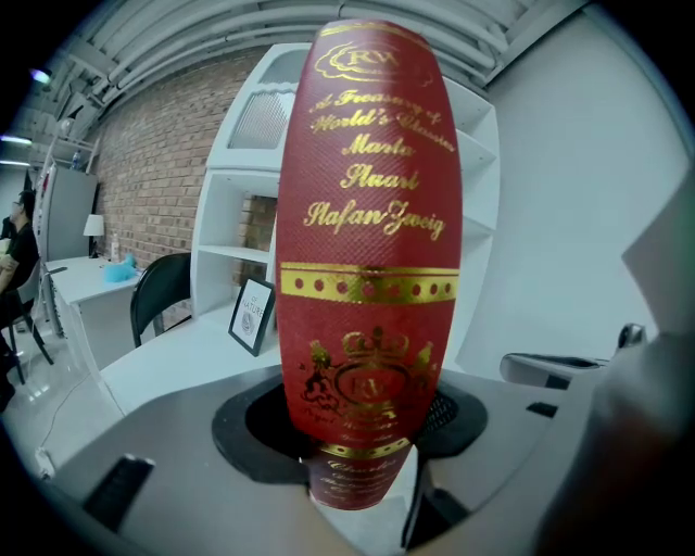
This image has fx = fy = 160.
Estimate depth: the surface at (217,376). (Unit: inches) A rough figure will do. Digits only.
11
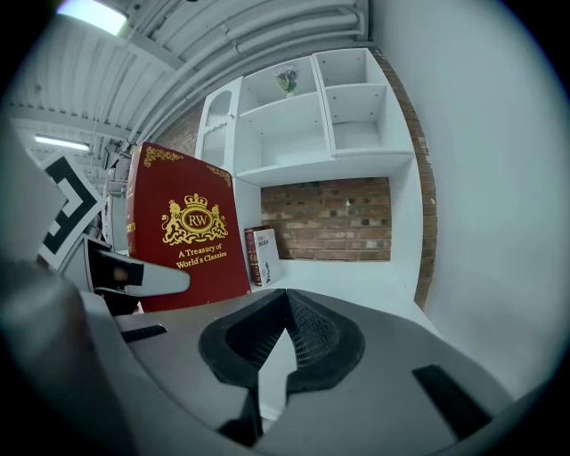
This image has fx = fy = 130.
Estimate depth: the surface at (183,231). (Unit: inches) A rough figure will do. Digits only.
6
